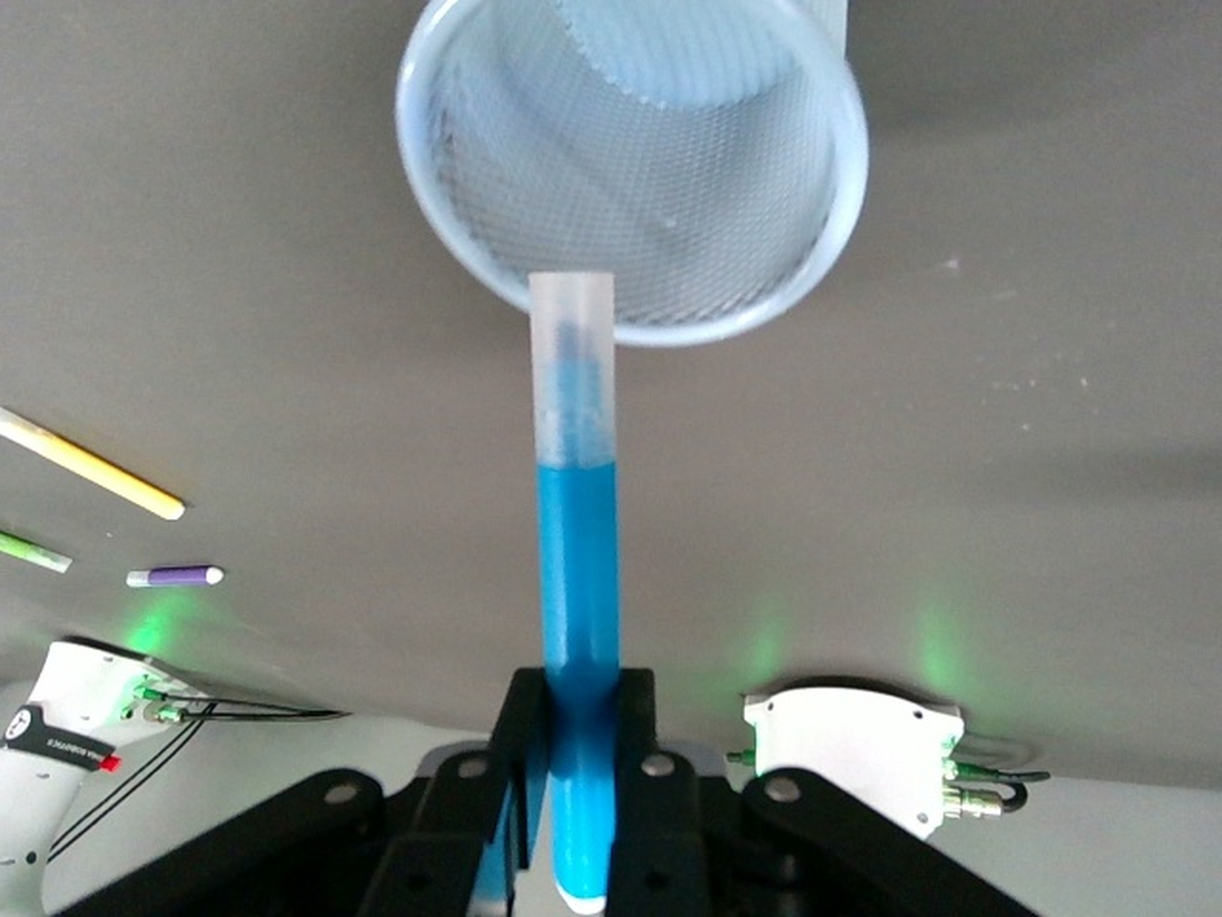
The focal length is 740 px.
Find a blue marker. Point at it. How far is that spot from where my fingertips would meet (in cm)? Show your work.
Where the fingertips would meet: pixel (567, 730), depth ≈ 16.4 cm
Blue marker: pixel (569, 304), depth ≈ 13.1 cm
Ahead = object depth - fingertip depth = 13.1 - 16.4 = -3.3 cm
Right of the fingertips ≈ 0.3 cm
Down from the fingertips ≈ -8.7 cm
Straight-line distance = sqrt(ahead^2 + right^2 + down^2) = sqrt((-3.3)^2 + 0.3^2 + (-8.7)^2) = 9.3 cm
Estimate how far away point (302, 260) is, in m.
0.319
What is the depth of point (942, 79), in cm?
20.8
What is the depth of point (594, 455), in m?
0.134
